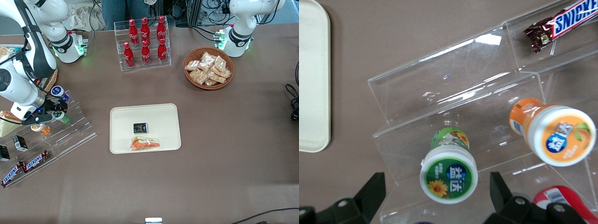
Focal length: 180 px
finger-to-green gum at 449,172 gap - 1.4 cm
